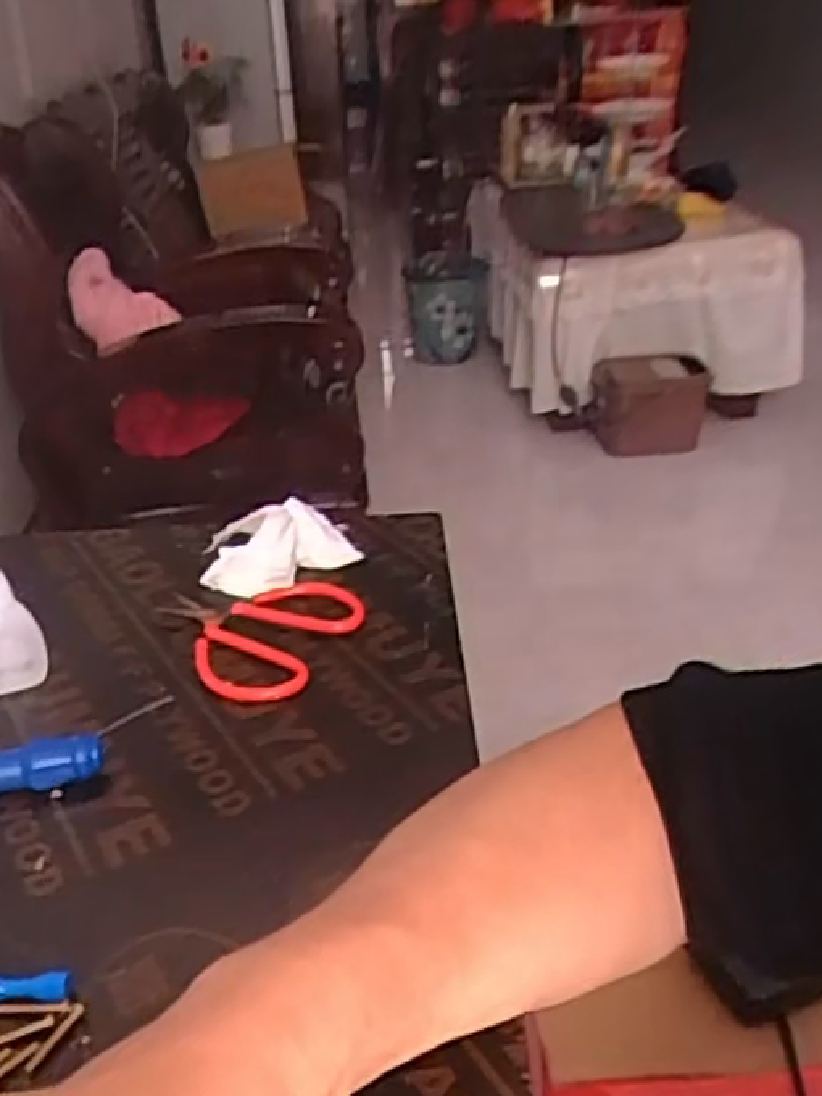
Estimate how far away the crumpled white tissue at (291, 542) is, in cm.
60.4
